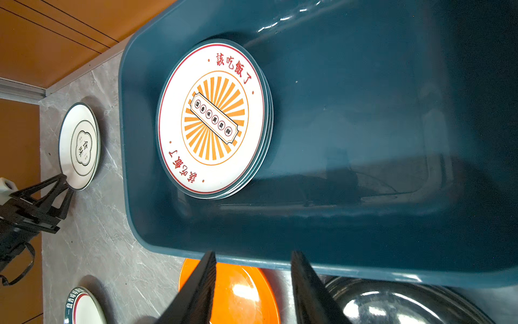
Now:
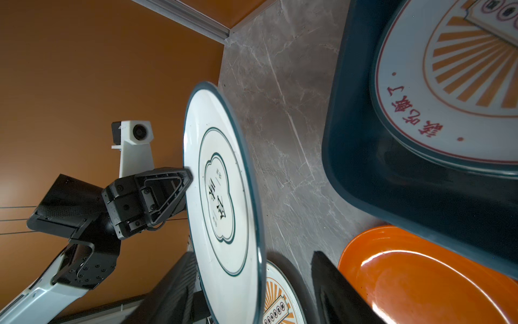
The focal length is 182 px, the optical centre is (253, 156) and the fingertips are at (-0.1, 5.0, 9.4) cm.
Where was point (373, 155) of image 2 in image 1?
[175, 201]
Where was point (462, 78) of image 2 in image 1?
[197, 144]
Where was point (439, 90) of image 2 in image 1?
[191, 151]
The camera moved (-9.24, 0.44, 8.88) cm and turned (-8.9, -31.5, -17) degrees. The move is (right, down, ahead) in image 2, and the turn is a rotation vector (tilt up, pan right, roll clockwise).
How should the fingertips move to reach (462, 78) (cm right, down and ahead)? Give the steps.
In image 1: (197, 144)
Lens distortion: small
Corrected for the turn = (197, 144) rotated by (8.9, 31.5, 17) degrees = (309, 114)
Parallax in x = 309 - 462 = -153 px
Pixels from centre = 309 - 253 = 56 px
Depth = (focal length · move right - pixels from centre · move ahead) / parallax = (182 · (-9.24) - 56 · 8.88) / (-153) = (-1681.68 - 497.28) / (-153) = -2178.96 / (-153) = 14.2 cm
Right of the camera ≈ 16.4 cm
Down from the camera ≈ -5.7 cm
Offset = (right, down, depth) - fingertips = (16.4, -5.7, 14.2) - (-0.1, 5.0, 9.4) = (16.5, -10.7, 4.8) cm
Would the fingertips close on that exact spot? no
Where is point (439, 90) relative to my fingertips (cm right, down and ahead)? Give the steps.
In image 1: (191, 151)
Lens distortion: small
Corrected for the turn = (191, 151) rotated by (8.9, 31.5, 17) degrees = (301, 120)
Parallax in x = 301 - 439 = -138 px
Pixels from centre = 301 - 253 = 48 px
Depth = (focal length · move right - pixels from centre · move ahead) / parallax = (182 · (-9.24) - 48 · 8.88) / (-138) = (-1681.68 - 426.24) / (-138) = -2107.92 / (-138) = 15.3 cm
Right of the camera ≈ 15.7 cm
Down from the camera ≈ -5.2 cm
Offset = (right, down, depth) - fingertips = (15.7, -5.2, 15.3) - (-0.1, 5.0, 9.4) = (15.8, -10.2, 5.9) cm
Would the fingertips close on that exact spot? no
